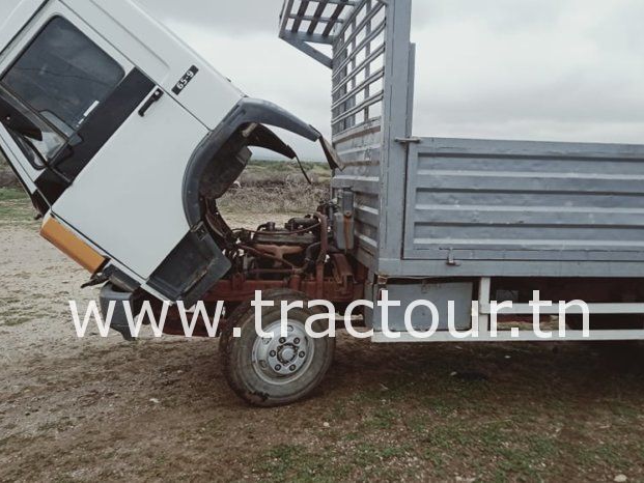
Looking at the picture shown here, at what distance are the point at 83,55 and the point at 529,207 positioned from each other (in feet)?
10.5

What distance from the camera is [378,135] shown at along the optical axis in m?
4.16

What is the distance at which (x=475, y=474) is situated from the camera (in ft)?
11.0

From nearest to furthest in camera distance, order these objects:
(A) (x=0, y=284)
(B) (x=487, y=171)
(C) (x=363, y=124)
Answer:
(B) (x=487, y=171)
(C) (x=363, y=124)
(A) (x=0, y=284)

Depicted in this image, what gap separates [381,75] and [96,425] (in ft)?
10.4

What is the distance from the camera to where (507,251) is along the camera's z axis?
4020mm

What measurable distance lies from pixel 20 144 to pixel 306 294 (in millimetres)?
2241

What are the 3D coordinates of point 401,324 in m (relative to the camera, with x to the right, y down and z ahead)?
(0.59, 0.62, 4.22)

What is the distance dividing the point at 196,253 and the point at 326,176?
2167cm

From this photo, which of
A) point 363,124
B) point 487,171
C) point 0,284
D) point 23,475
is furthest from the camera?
point 0,284

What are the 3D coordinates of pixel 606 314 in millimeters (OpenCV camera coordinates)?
(2434, 626, 4846)

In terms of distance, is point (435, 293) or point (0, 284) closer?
point (435, 293)

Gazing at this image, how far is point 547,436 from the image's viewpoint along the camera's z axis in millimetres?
3836

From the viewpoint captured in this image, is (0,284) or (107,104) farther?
(0,284)

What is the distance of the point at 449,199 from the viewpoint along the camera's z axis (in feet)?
13.0

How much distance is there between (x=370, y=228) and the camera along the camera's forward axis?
4347 mm

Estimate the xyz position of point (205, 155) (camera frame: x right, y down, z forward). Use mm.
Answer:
(-773, -570, 3801)

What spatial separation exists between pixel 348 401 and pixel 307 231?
1.48 m

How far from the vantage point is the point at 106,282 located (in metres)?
4.10

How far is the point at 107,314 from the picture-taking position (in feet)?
12.8

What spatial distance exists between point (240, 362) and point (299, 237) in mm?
1225

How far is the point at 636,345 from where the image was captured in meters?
5.76
